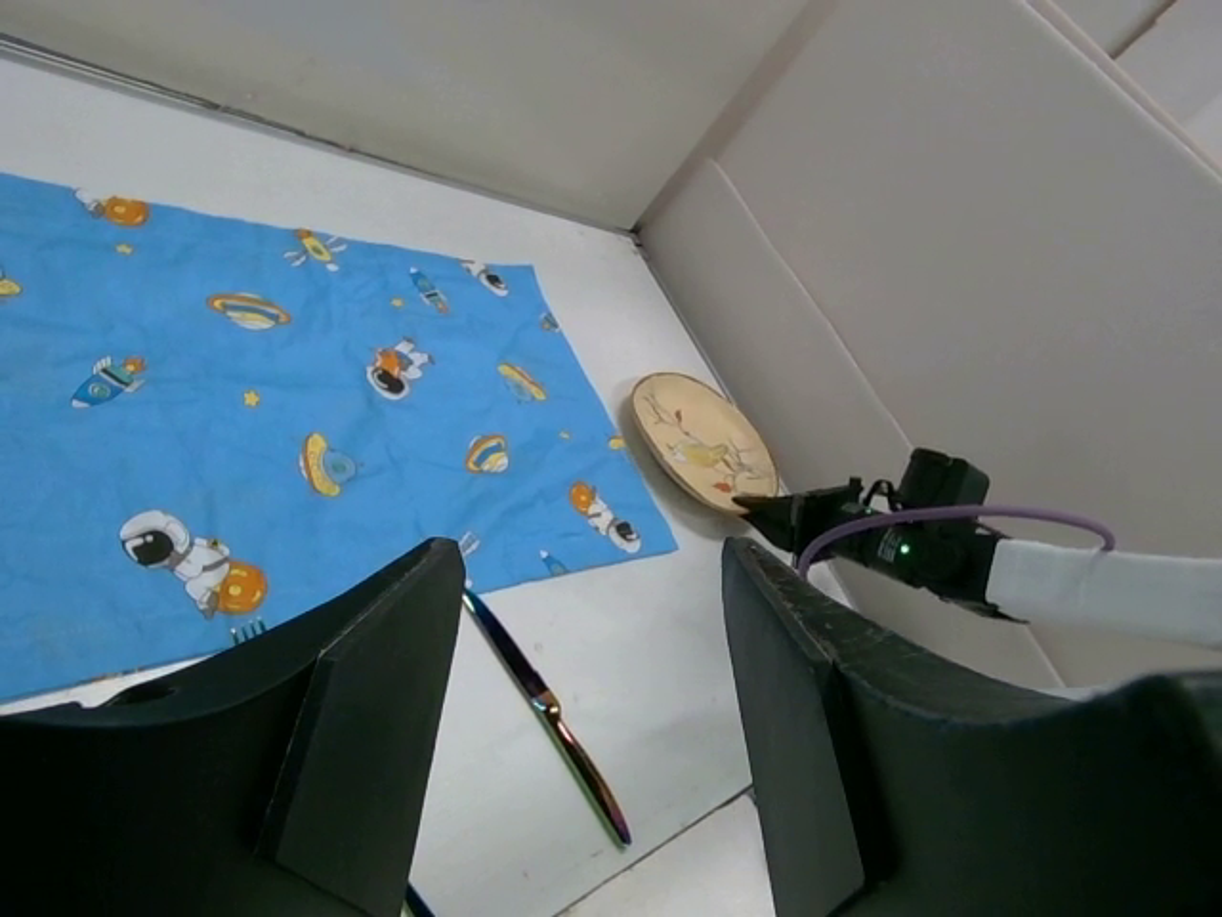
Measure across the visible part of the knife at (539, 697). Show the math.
Real size ≈ 20.1 cm
Opposite edges: (473, 592), (629, 839)
Size in pixels = √((629 − 473)² + (839 − 592)²) = 292 px
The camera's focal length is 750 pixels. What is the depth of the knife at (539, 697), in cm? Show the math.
Distance = focal length × real size / size in pixels = 750 × 20.1 / 292 = 51.6 cm
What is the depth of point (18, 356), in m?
0.432
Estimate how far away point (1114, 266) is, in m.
0.746
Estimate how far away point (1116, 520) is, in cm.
75.4
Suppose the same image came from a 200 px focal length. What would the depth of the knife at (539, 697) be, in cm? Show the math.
Distance = focal length × real size / size in pixels = 200 × 20.1 / 292 = 13.8 cm
